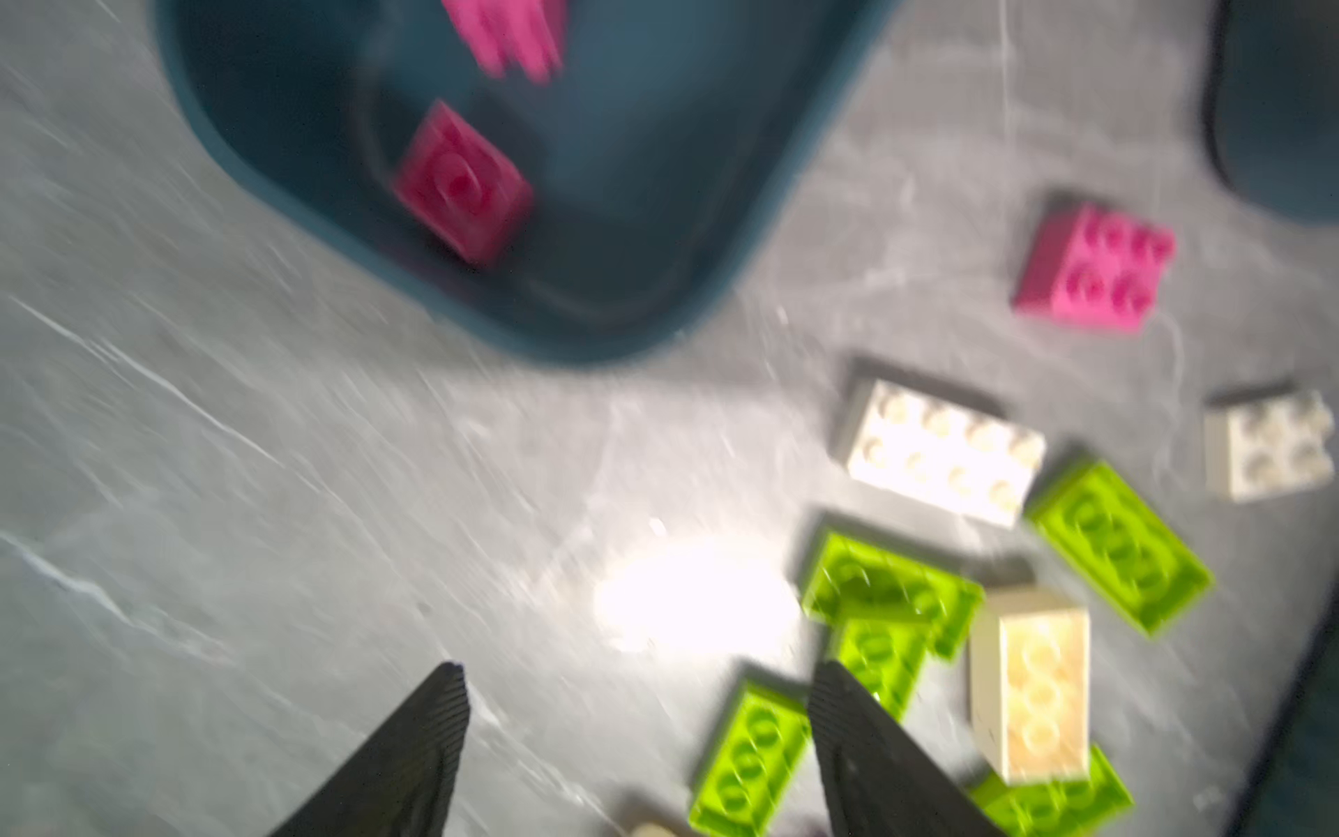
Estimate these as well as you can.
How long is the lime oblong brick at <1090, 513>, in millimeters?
Maybe 67 mm.

